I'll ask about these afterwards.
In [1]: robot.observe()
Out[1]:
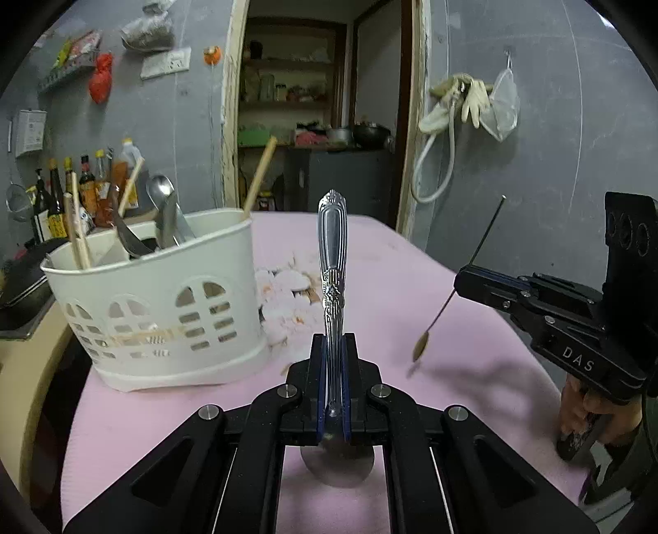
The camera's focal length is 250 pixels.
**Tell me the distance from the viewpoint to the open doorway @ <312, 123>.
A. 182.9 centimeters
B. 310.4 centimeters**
A.

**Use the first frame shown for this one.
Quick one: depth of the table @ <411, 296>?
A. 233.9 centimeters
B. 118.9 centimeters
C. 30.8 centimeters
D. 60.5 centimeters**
C.

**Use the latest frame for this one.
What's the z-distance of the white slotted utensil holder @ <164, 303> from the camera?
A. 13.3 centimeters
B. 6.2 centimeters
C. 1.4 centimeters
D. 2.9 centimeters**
A.

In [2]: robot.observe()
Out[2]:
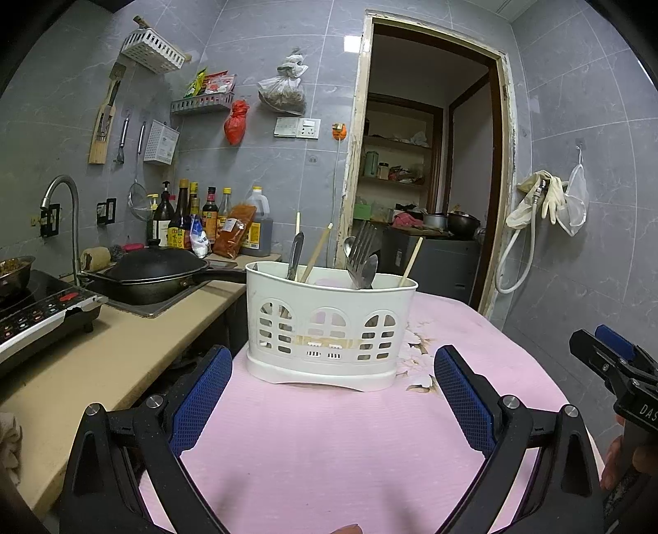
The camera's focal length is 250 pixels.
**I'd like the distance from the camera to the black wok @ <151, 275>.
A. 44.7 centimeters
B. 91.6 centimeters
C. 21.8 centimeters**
A.

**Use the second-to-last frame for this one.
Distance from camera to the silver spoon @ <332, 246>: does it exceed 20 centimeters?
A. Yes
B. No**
B.

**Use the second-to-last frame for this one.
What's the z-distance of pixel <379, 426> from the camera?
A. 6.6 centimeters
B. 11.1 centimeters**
A.

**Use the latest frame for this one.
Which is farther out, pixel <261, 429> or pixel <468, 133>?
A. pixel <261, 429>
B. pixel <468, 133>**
B.

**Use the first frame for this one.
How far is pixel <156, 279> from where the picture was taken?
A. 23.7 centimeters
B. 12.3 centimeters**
B.

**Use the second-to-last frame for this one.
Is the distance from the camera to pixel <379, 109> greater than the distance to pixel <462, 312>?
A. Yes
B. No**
A.

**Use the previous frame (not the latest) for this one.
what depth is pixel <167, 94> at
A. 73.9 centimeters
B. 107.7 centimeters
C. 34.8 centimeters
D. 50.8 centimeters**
D.

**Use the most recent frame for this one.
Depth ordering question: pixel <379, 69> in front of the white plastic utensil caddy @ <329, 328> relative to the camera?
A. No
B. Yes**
A.

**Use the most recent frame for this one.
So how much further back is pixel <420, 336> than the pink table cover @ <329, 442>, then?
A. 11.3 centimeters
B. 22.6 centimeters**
B.

